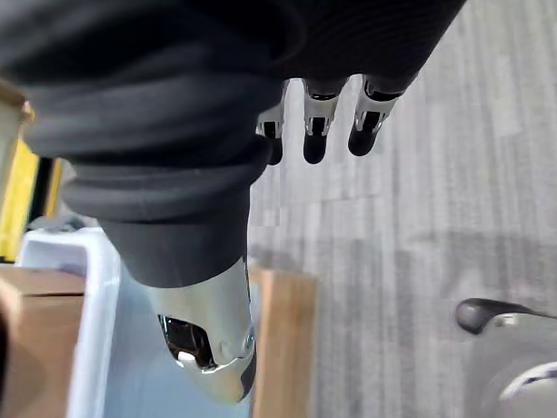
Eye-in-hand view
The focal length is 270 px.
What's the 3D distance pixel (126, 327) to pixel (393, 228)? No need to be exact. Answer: Estimated: 53 cm.
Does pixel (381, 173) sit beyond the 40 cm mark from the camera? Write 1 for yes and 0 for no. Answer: 1
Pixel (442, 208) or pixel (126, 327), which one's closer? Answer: That's pixel (126, 327).
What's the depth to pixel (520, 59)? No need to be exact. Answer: 56 cm, roughly.
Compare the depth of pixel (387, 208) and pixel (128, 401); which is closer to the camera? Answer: Pixel (128, 401) is nearer.
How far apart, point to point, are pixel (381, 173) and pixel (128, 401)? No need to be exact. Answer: The distance is about 62 cm.
